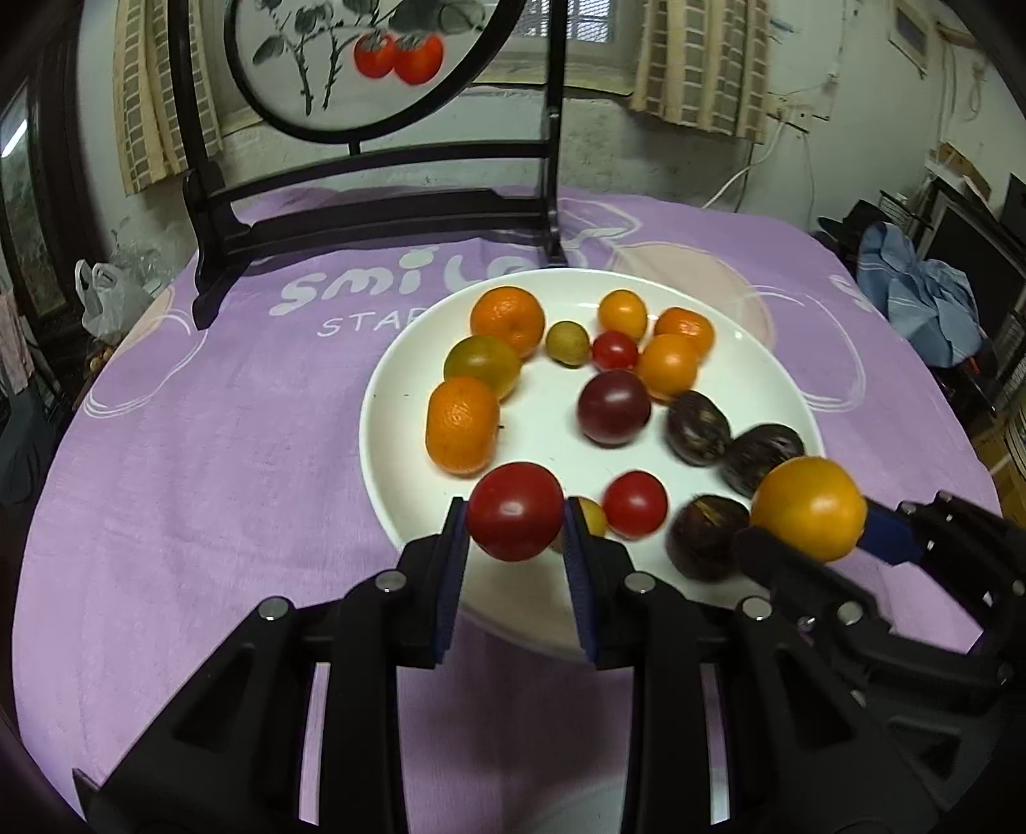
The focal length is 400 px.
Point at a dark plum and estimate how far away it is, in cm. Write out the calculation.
Location: (614, 408)
Opposite edges: (586, 437), (640, 380)
Apparent size = √((640 - 586)² + (437 - 380)²) = 79 px
True size ≈ 4.0 cm
Depth = focal length × true size / apparent size = 400 × 4.0 / 79 = 20.3 cm
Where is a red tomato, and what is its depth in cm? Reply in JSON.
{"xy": [515, 510], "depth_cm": 10.6}
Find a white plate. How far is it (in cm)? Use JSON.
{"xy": [757, 360], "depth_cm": 23.0}
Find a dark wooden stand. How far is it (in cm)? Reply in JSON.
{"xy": [360, 219], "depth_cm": 32.1}
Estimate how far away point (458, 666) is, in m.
0.139
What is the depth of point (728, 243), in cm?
37.0
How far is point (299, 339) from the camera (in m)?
0.261
